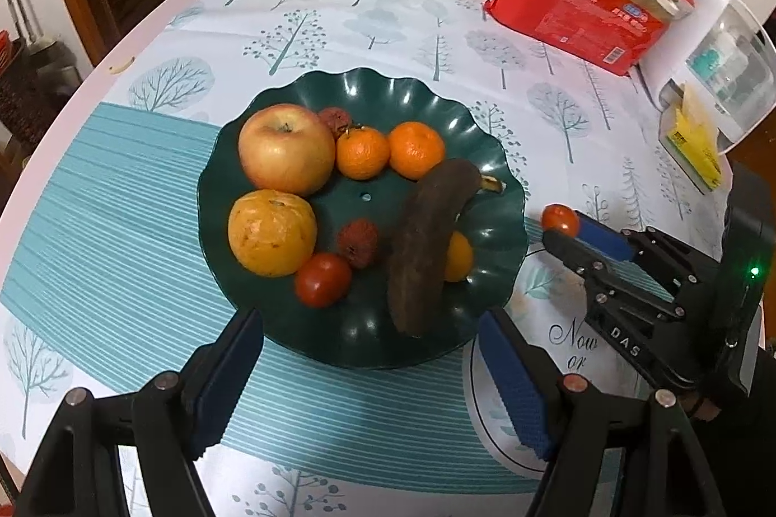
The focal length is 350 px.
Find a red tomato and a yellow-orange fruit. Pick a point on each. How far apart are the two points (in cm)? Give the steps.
Red tomato: at (323, 280), depth: about 20.1 cm
Yellow-orange fruit: at (271, 234), depth: about 18.4 cm
Gap across the image: about 3.8 cm
Depth gap = 20.1 - 18.4 = 1.7 cm
Total distance = sqrt(gap across the image^2 + depth gap^2) = sqrt(3.8^2 + 1.7^2) = 4.2 cm
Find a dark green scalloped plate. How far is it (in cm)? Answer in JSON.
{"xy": [504, 179], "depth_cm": 26.5}
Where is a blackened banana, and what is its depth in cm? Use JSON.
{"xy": [425, 247], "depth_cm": 18.8}
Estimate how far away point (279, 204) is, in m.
0.194
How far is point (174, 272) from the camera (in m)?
0.216
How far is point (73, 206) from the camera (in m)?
0.219
